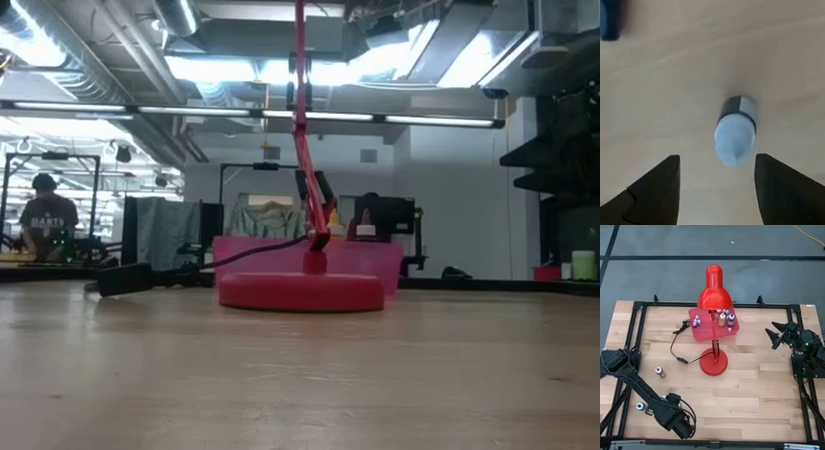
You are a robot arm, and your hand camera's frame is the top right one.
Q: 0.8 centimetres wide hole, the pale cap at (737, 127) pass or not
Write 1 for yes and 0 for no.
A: 0
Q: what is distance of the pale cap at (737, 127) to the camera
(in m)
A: 0.132 metres
